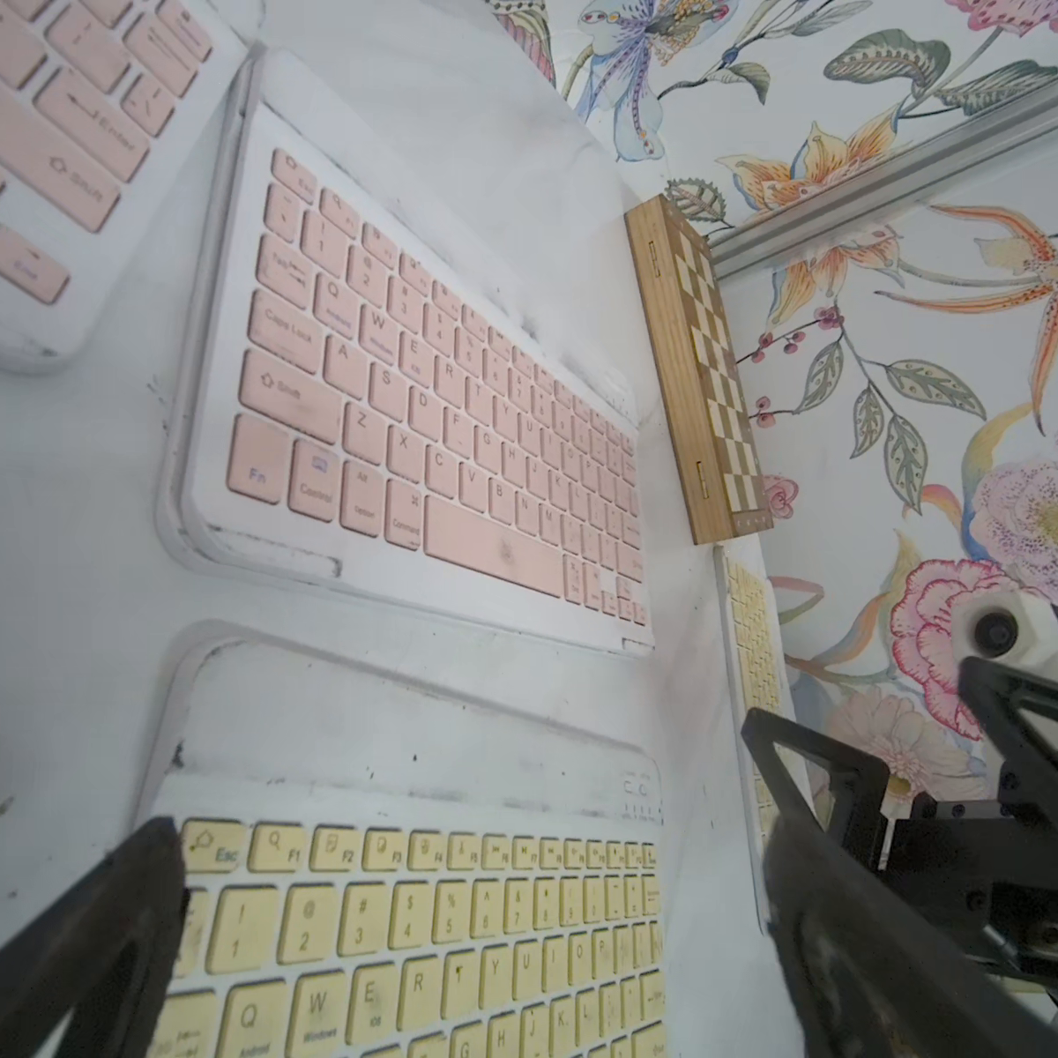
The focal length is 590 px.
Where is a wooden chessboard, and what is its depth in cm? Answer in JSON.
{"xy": [671, 251], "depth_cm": 42.9}
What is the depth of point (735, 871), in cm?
36.0
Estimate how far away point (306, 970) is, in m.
0.137
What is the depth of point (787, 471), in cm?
63.8
